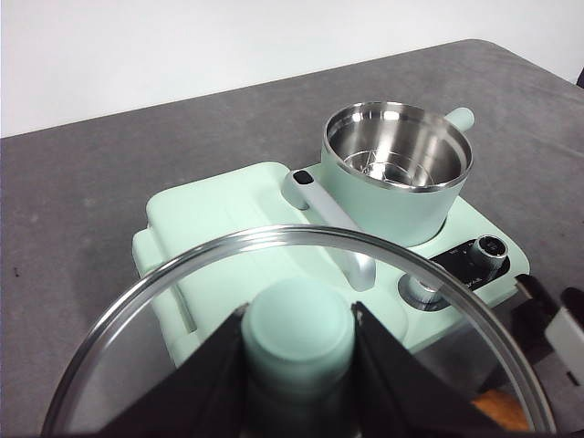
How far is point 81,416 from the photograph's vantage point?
13.0 cm

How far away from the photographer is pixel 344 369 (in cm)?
10.4

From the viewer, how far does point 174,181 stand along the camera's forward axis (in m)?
0.580

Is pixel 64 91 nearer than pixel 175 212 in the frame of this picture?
No

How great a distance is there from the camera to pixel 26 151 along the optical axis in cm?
60.1

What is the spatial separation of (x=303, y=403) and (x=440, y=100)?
0.788 metres

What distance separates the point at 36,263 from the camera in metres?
0.466

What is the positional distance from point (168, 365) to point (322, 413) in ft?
0.869

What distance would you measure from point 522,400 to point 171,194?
1.229 feet

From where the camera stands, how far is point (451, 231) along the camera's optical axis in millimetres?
466

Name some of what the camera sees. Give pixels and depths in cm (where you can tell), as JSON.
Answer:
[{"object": "steamer", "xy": [397, 174], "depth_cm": 50.6}, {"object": "lid", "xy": [165, 302]}]

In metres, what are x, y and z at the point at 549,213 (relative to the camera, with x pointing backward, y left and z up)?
(-0.591, -0.356, 0.009)

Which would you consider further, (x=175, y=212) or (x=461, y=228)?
(x=461, y=228)

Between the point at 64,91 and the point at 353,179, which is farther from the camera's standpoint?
the point at 64,91

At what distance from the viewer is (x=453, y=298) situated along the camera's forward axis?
0.161 metres

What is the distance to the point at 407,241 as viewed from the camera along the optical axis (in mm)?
438

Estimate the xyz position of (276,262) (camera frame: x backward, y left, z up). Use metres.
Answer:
(-0.377, 0.020, -0.039)

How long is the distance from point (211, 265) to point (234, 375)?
0.950 feet
